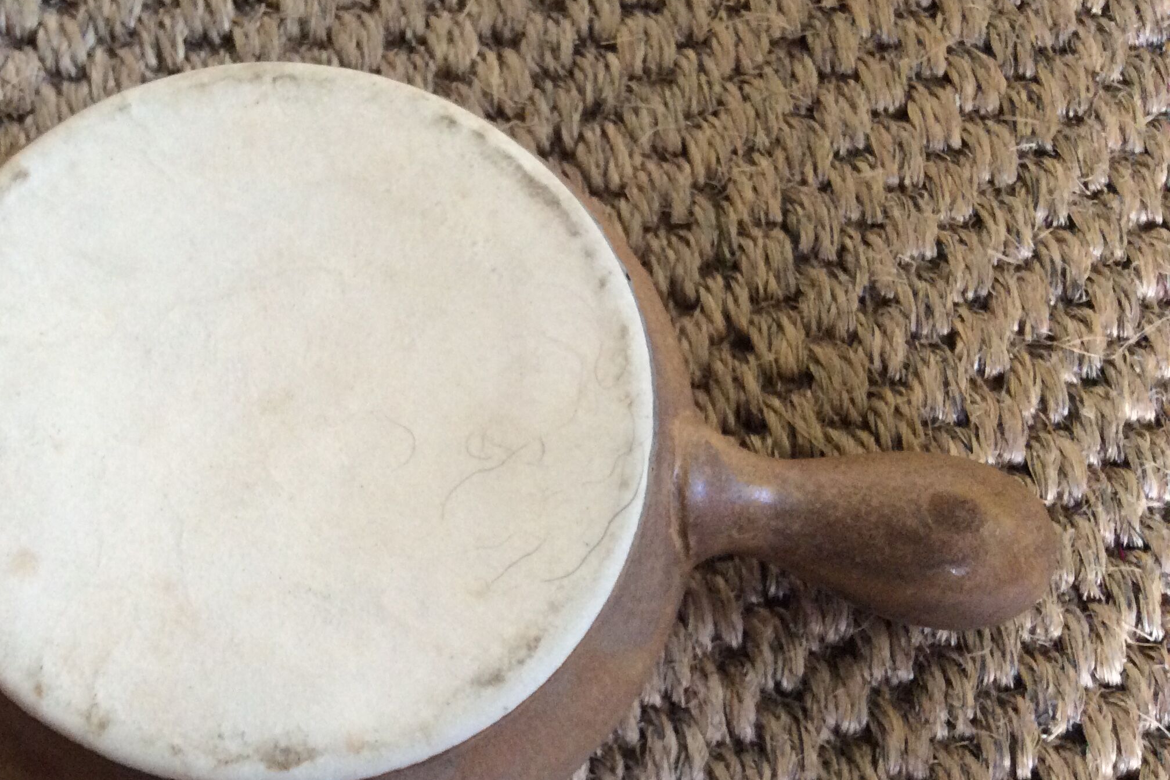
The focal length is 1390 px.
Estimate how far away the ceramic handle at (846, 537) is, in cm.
25.3
